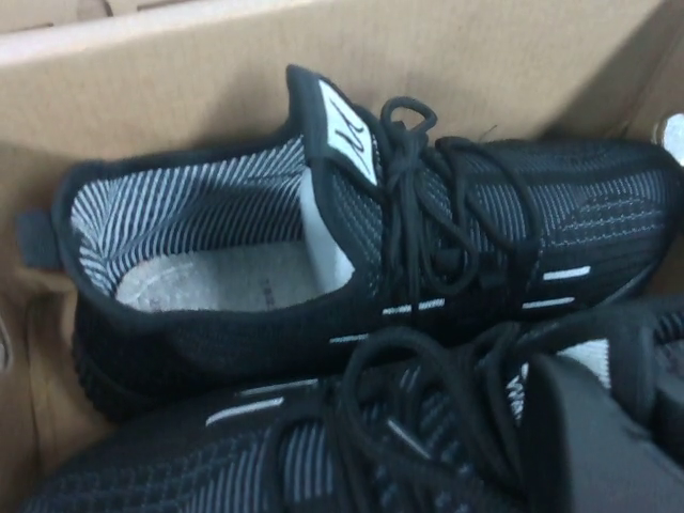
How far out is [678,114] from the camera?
278 mm

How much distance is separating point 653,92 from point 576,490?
0.856 feet

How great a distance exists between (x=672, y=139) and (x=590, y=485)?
0.257 meters

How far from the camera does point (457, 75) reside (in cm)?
24.5

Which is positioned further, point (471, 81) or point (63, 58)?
point (471, 81)

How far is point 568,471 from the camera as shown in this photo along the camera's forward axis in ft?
0.236

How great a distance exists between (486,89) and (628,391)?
186 mm

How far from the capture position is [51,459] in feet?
0.884

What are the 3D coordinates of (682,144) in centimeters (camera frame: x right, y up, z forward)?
(14.9, 5.2, 28.1)

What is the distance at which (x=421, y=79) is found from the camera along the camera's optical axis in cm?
24.1

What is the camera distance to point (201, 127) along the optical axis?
227mm

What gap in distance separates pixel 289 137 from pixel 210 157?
1.10 inches

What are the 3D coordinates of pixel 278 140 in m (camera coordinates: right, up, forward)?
(-0.020, 0.043, 0.221)

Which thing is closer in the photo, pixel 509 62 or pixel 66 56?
pixel 66 56

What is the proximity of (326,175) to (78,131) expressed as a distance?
0.090 metres

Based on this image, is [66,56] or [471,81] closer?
[66,56]

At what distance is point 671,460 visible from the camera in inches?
3.12

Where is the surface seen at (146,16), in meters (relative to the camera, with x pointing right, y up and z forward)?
(-0.057, 0.074, 0.193)

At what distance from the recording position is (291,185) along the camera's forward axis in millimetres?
230

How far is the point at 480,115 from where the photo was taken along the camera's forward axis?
269mm

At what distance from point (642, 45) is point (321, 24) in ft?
0.459
